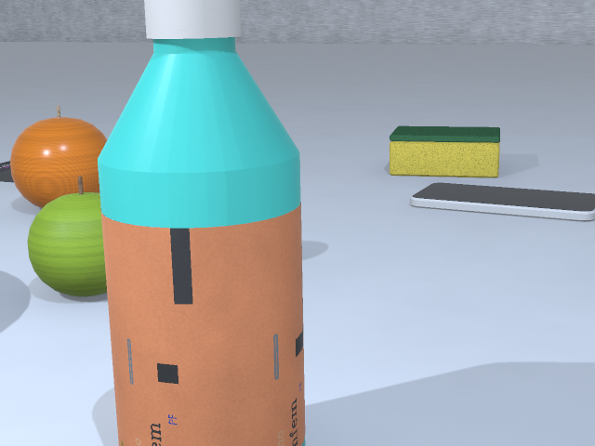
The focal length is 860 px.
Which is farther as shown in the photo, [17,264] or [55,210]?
[17,264]

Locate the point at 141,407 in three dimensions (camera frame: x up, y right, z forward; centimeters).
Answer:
(-5.9, -5.0, 27.7)

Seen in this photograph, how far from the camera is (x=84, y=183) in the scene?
2.276 ft

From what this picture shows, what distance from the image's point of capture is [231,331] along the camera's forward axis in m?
0.266

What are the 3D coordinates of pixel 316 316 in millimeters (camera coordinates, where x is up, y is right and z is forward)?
(-51, 10, 467)

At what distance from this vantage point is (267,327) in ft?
0.893

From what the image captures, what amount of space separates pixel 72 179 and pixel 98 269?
225 millimetres

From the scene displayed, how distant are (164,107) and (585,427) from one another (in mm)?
208

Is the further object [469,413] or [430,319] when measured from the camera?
[430,319]

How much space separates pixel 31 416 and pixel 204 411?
12.1 cm

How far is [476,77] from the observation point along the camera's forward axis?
196.9cm

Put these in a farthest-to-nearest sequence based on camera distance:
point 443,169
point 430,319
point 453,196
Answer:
point 443,169
point 453,196
point 430,319

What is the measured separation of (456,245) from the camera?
59.9cm

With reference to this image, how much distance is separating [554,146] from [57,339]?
2.363 ft

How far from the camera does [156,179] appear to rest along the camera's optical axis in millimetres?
254

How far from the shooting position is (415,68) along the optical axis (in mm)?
2297

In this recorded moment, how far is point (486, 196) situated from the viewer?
0.712 m
